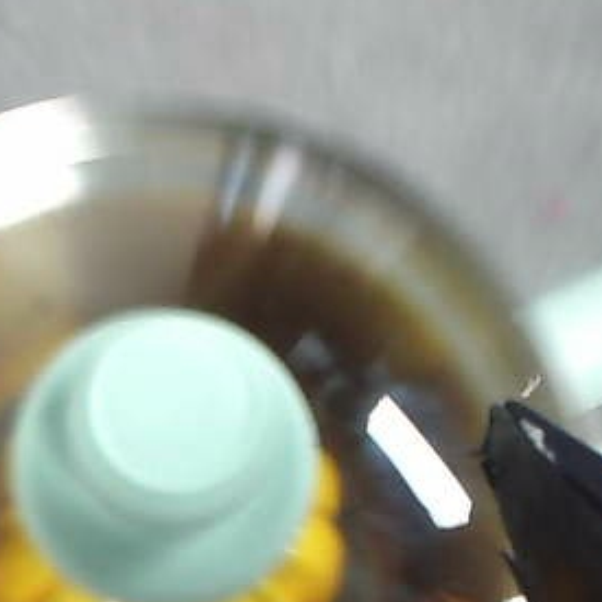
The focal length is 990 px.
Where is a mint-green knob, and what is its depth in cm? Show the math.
Pixel: (163, 467)
Edges: (75, 579), (255, 339)
Apparent span = sqrt((255 - 75)^2 + (579 - 339)^2) = 300 px
Real span ≈ 4.6 cm
Distance = focal length * real span / apparent span = 990 * 4.6 / 300 = 15.2 cm
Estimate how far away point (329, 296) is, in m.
0.205
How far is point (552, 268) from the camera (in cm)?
36.9
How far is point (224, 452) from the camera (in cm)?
14.2
